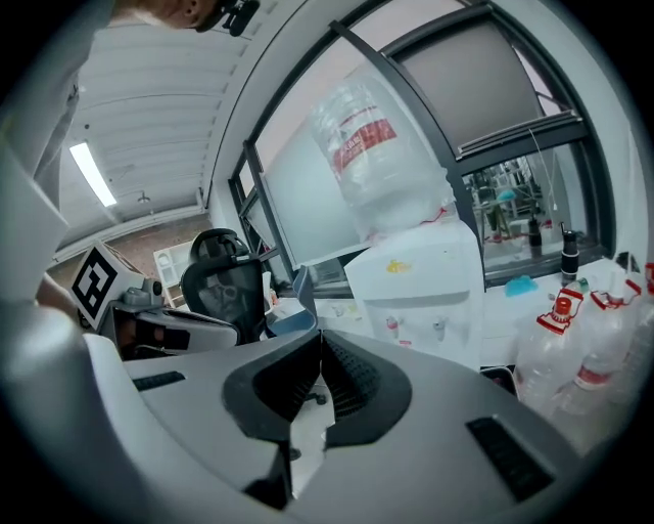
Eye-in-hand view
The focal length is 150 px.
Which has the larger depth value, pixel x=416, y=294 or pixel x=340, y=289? pixel x=340, y=289
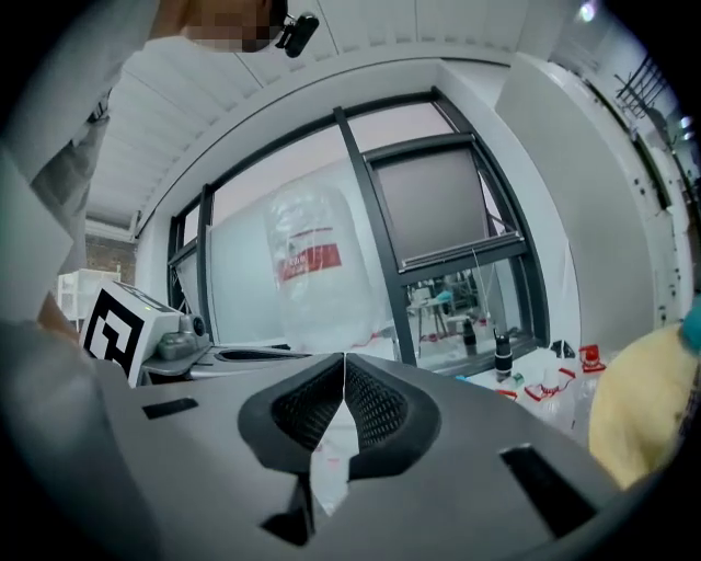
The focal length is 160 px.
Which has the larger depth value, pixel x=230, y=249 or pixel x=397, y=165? pixel x=230, y=249
